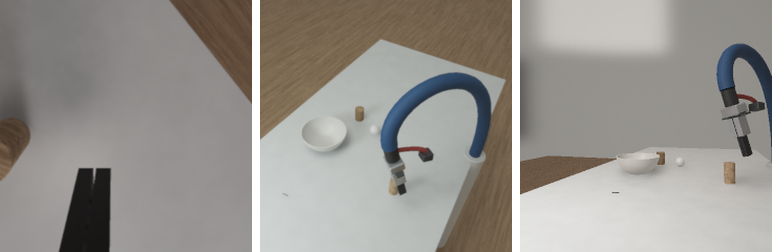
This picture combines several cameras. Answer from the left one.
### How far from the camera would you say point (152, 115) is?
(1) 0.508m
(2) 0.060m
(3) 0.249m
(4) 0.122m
3

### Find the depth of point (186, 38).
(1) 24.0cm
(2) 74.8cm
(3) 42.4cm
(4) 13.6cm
1

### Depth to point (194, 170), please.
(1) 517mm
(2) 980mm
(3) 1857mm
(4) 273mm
4

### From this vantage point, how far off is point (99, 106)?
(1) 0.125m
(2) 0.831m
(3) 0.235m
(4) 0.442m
3

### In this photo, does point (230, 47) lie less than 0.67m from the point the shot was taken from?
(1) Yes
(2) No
2

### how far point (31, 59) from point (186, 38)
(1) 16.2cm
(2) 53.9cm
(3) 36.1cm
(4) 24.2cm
1

